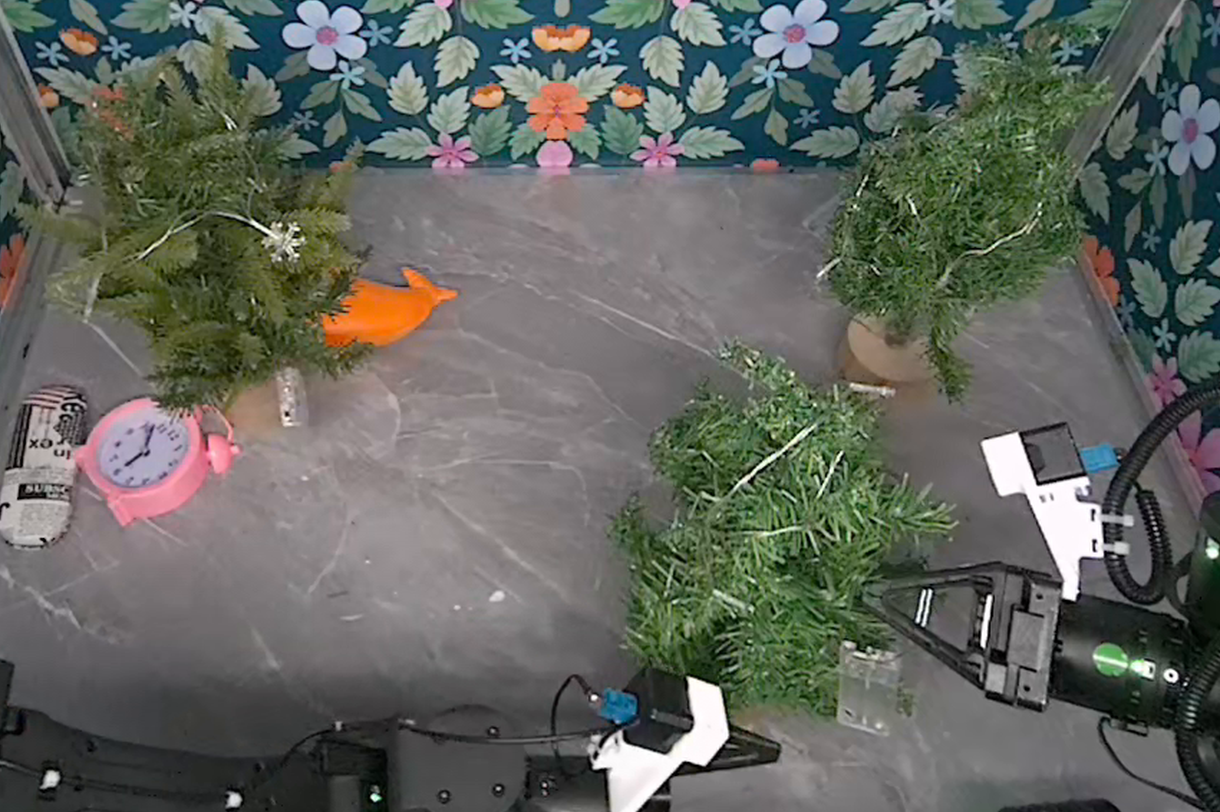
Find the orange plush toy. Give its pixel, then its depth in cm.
(375, 312), 106.0 cm
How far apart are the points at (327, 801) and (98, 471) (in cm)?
48.8
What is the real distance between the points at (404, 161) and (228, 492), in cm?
45.6
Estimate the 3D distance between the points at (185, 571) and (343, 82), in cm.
54.2
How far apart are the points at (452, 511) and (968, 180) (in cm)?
52.2
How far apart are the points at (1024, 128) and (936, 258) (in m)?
0.119
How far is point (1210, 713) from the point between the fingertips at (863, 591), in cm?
16.9
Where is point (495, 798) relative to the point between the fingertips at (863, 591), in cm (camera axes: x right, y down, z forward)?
-21.1, 7.3, -9.2
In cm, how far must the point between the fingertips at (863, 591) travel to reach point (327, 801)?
32.1
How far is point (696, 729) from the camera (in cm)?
52.7
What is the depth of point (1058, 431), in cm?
56.8
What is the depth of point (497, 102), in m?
1.195
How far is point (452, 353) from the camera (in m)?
1.077
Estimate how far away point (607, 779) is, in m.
0.576
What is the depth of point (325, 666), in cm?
89.0
